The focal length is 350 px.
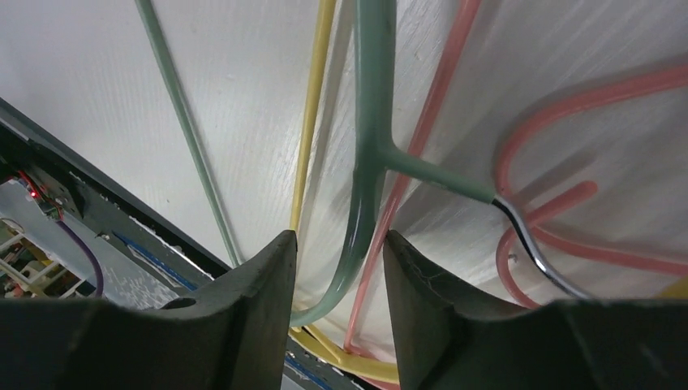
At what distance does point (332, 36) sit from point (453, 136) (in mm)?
48

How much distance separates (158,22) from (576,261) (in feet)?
0.583

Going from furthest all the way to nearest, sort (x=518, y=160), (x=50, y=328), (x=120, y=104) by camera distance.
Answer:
(x=120, y=104) → (x=518, y=160) → (x=50, y=328)

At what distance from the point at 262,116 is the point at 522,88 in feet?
0.315

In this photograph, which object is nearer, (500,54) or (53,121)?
(500,54)

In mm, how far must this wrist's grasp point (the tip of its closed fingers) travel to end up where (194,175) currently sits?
106

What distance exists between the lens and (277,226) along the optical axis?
7.72 inches

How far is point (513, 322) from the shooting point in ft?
0.130

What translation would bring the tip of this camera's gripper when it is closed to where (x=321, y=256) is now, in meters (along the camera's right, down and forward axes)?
(-0.010, 0.016, 0.044)

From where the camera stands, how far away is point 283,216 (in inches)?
7.35

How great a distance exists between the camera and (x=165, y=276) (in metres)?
0.372

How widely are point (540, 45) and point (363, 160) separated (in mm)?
53

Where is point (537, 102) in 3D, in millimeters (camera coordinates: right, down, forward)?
(50, -24, 90)

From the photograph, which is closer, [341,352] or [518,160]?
[518,160]

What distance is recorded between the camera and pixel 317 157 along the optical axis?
144mm

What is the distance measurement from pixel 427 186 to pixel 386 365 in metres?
0.142

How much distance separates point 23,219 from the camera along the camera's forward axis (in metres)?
0.617

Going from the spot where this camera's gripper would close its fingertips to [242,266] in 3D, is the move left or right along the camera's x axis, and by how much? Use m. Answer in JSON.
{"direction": "left", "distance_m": 0.027}

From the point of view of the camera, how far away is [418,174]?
0.107m

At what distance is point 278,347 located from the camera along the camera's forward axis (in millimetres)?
101

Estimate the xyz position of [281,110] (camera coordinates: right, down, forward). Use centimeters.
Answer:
(-2.4, -3.4, 13.7)

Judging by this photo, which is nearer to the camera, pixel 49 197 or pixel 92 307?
pixel 92 307

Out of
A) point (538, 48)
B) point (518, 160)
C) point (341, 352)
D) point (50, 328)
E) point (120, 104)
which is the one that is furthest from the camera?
point (341, 352)

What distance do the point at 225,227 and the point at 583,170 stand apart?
19.6cm

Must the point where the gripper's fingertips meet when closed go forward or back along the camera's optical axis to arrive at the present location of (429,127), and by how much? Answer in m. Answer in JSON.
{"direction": "back", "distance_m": 0.040}

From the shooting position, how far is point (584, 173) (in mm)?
95

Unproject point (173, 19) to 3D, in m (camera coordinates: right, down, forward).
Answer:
(-0.065, -0.068, 0.134)
